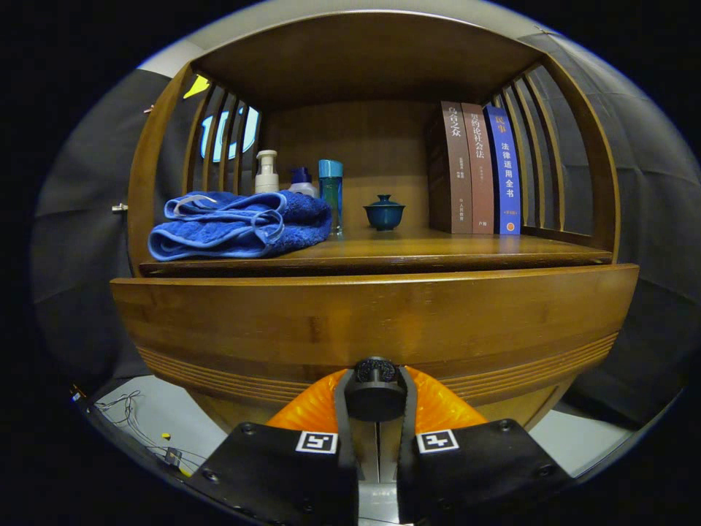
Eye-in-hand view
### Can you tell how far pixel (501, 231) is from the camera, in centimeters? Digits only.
31.9

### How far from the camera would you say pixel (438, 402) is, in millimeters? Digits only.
90

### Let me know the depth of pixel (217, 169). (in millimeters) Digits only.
346

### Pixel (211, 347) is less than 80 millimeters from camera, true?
no

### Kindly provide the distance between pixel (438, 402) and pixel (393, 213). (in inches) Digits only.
13.5

